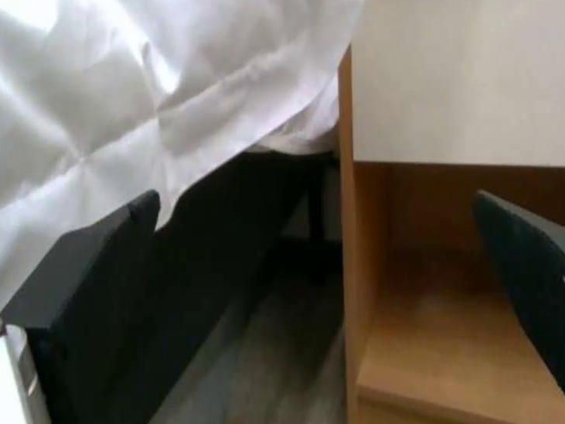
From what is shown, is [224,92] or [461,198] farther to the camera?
[461,198]

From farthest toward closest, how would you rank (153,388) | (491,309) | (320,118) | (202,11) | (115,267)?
(491,309) → (320,118) → (153,388) → (202,11) → (115,267)

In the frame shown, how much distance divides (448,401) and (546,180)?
336mm

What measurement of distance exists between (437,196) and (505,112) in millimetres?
363

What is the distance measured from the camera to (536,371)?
18.09 inches

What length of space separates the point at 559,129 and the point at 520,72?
0.05m

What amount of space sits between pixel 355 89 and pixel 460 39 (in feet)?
0.31

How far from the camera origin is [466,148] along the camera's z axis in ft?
1.10

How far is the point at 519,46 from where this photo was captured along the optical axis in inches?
11.57

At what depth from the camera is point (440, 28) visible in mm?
314

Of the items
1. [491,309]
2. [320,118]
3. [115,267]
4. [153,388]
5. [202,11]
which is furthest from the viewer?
[491,309]

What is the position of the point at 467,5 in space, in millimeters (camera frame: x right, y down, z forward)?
(149, -125, 301)

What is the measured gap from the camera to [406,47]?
330 mm

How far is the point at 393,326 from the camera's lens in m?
0.54

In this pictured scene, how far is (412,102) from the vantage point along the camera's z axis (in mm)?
342

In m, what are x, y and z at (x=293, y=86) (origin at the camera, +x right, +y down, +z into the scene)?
(0.007, -0.061, 0.243)

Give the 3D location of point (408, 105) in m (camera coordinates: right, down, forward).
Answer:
(0.115, -0.073, 0.345)

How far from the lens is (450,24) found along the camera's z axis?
12.17 inches

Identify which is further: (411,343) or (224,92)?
(411,343)

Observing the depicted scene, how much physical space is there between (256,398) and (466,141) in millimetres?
394

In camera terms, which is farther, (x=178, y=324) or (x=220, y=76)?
(x=178, y=324)

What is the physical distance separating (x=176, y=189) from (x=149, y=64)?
5.1 cm

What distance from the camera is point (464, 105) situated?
325 mm
